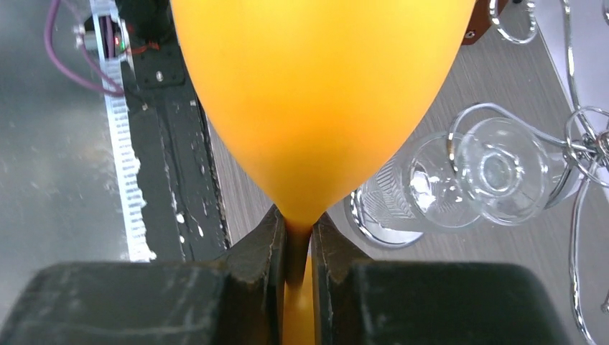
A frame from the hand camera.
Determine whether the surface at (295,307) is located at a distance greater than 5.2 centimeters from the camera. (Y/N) Y
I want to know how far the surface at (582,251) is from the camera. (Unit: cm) 56.1 centimeters, roughly.
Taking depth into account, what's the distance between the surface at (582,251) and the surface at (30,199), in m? Roughly 0.893 meters in a straight line.
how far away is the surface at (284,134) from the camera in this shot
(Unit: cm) 8.1 centimeters or so.
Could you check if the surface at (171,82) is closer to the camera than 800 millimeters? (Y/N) Y
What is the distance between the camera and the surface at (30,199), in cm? Roughly 41.3 centimeters from the viewpoint.
